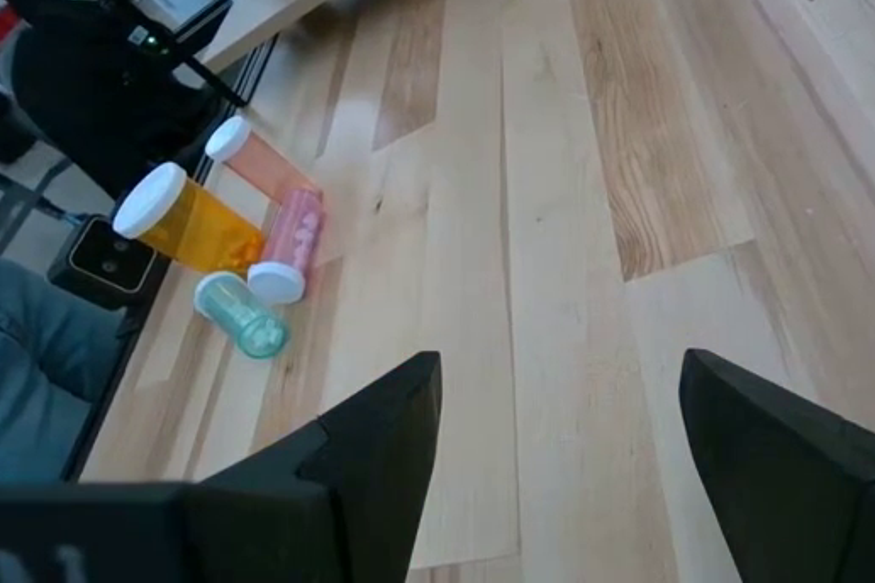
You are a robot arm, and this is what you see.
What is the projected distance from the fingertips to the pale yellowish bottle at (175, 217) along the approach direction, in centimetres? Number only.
17.5
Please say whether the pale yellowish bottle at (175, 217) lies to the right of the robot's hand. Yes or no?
No
